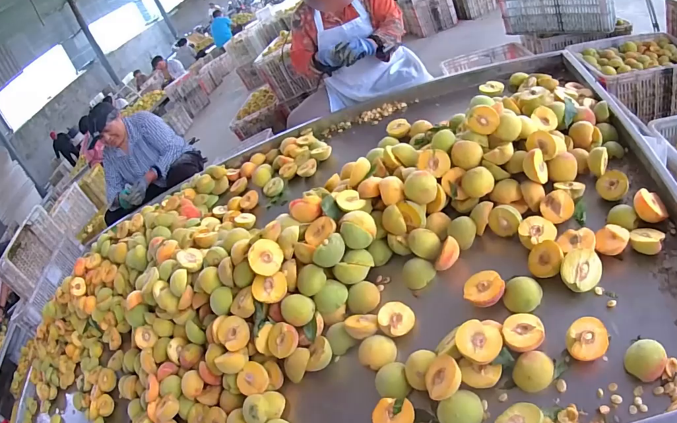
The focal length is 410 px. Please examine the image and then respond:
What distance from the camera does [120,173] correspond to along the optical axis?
180.1 cm

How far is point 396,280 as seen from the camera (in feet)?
2.49

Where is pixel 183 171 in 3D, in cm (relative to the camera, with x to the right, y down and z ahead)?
(-74.1, -21.1, 182.6)

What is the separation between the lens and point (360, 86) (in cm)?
154.7

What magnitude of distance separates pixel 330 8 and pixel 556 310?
1.39 meters

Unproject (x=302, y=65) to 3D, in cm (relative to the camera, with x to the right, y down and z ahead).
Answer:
(-16.8, -56.7, 151.9)

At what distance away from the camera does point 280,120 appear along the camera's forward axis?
215.1 cm

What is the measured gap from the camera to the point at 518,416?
41.5cm

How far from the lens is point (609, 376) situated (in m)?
0.42

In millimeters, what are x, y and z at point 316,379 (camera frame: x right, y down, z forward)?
(-49, 285, 664)

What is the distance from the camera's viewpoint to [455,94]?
3.870ft

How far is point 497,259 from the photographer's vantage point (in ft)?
2.27

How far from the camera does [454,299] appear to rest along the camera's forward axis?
27.07 inches
